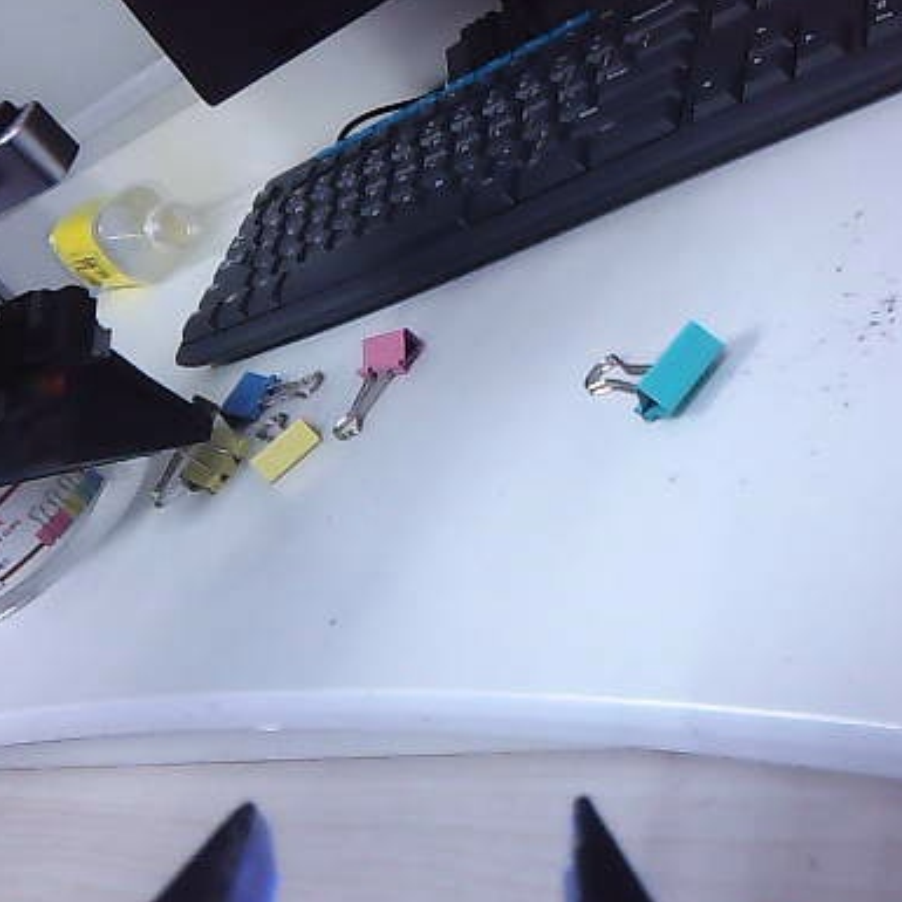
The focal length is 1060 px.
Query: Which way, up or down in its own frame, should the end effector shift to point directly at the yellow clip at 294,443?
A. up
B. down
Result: B. down
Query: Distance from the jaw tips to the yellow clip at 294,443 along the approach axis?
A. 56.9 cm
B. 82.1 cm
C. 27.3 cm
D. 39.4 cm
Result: C. 27.3 cm
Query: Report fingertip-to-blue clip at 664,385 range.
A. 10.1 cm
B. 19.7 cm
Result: B. 19.7 cm
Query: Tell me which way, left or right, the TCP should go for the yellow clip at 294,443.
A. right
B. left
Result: B. left
